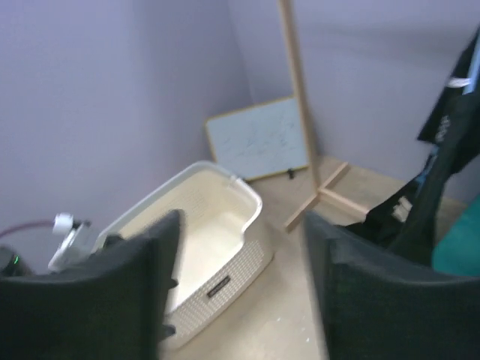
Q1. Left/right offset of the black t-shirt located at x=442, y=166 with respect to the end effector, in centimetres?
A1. It's 18.4 centimetres right.

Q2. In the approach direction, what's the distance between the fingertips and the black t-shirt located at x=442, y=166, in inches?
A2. Roughly 3.9 inches ahead of the tips.

